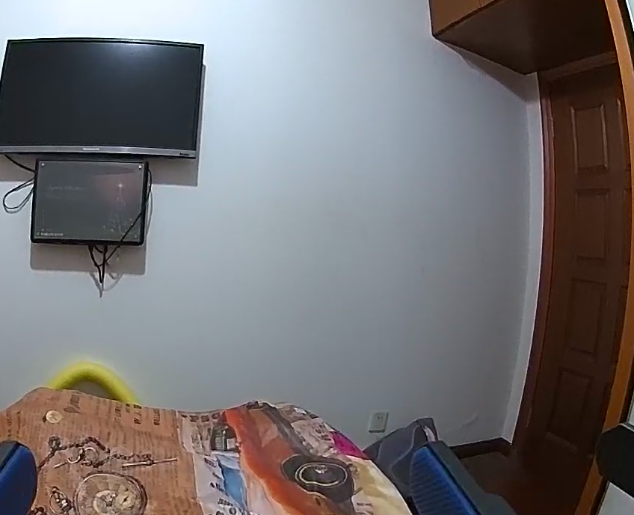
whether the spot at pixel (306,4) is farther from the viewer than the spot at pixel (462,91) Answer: No.
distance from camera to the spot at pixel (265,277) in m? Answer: 1.69 metres, roughly.
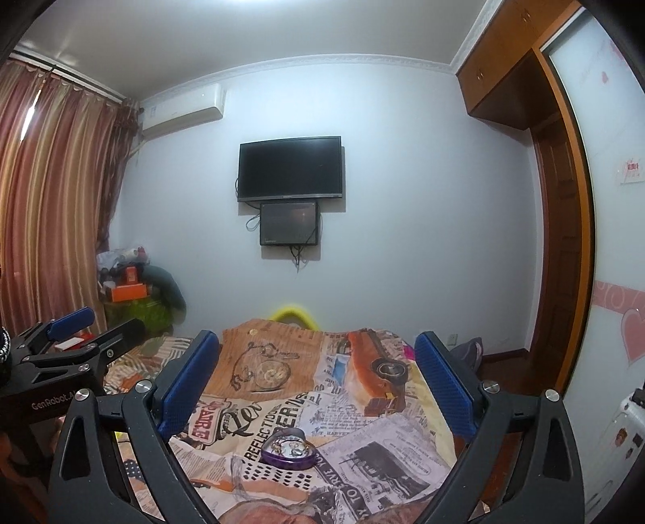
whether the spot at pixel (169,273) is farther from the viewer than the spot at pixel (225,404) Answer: Yes.
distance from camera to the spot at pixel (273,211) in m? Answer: 1.60 metres, roughly.
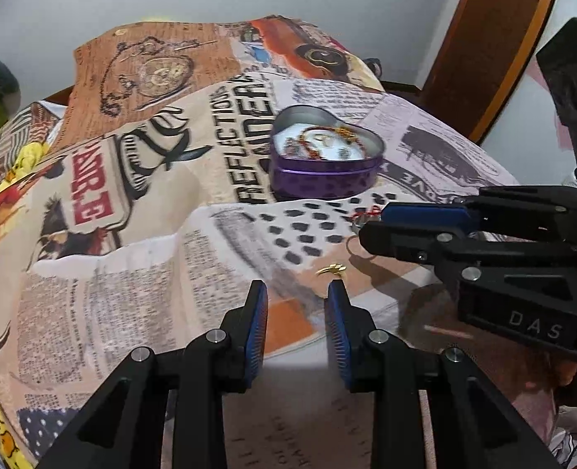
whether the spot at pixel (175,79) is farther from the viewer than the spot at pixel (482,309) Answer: Yes.
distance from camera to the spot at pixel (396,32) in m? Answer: 1.30 metres, roughly.
